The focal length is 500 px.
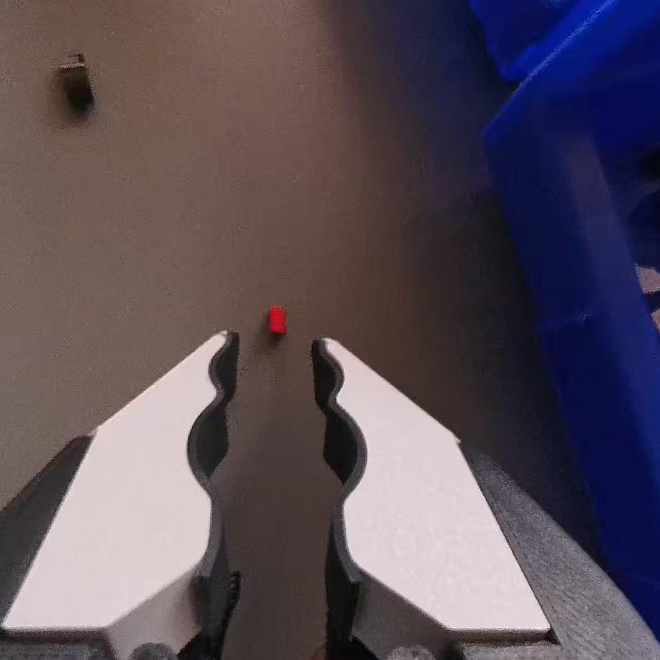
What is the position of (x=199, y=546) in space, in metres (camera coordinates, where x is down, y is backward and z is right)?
(0.032, -0.069, -0.020)

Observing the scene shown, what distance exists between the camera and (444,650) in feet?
0.201

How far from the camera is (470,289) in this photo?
0.192 m

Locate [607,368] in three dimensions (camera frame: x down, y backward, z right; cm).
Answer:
(1.2, -14.3, 7.4)

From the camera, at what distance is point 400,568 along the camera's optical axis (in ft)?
0.228

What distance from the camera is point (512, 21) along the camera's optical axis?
165 mm

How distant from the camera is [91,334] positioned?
15.9 centimetres

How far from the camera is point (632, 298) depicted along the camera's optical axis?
143 mm

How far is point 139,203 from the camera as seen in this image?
170 millimetres

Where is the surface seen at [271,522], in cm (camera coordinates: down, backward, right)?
(6.6, -16.2, -2.1)

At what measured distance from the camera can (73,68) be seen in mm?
169

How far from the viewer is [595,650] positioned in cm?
6.2
